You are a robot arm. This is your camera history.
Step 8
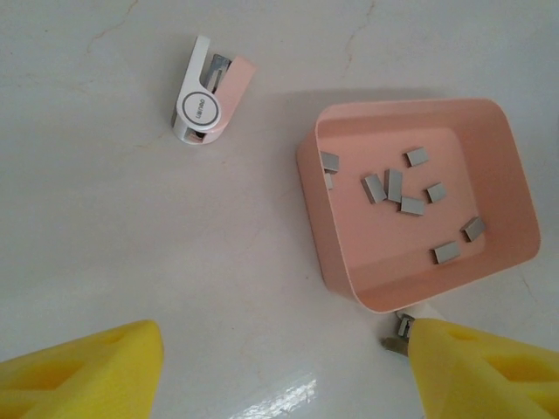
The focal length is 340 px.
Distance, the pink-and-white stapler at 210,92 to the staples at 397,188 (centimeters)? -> 15.6
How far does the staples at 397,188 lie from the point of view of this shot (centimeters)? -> 26.6
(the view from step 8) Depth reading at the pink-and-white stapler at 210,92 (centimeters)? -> 20.7
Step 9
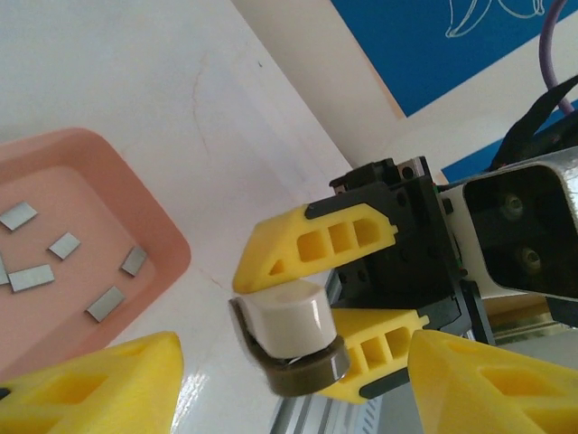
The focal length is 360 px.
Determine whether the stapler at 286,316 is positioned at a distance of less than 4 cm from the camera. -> no
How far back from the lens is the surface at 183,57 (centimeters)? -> 44.7
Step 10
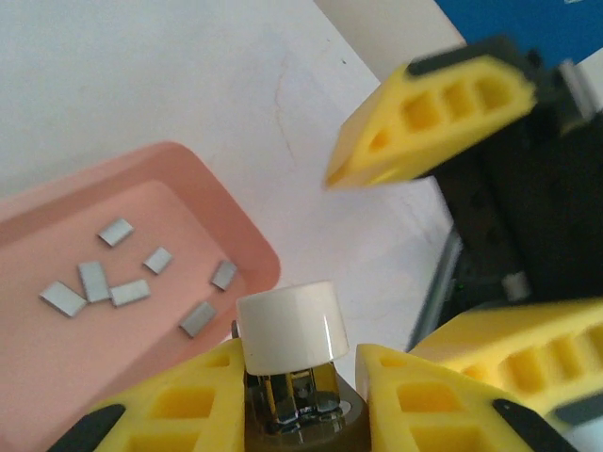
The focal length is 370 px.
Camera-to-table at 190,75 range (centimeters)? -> 36.3
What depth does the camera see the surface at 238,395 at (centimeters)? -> 6.6
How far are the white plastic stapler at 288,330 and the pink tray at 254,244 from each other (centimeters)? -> 21.1
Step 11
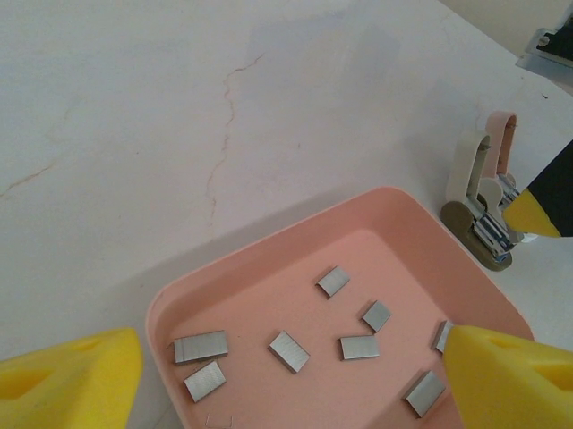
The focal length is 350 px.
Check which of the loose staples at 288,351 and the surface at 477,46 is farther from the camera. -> surface at 477,46
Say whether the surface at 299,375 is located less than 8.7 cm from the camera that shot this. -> no
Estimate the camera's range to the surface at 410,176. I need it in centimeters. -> 31.3
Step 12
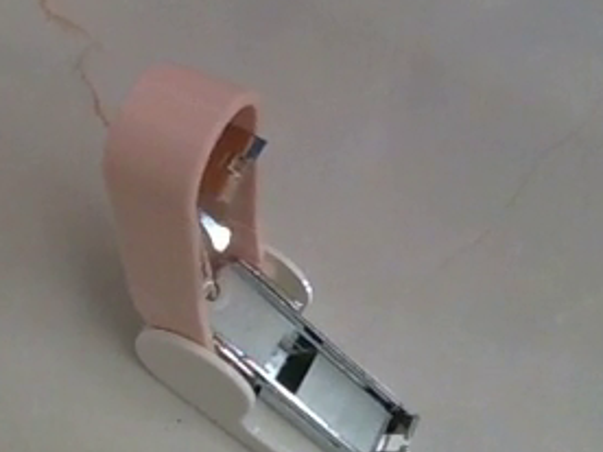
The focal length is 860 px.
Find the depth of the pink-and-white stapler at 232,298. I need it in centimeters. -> 16.9
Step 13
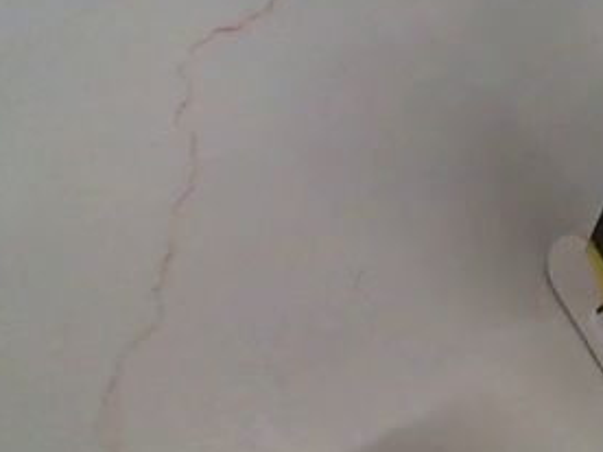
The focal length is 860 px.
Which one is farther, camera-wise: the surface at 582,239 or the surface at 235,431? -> surface at 582,239
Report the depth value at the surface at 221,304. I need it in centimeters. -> 26.2
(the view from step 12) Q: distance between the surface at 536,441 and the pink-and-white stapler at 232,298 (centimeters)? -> 10.0
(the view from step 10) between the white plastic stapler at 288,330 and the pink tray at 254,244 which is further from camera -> pink tray
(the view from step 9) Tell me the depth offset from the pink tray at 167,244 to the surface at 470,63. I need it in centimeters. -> 31.3
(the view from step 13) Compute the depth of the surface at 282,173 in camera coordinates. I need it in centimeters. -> 29.3
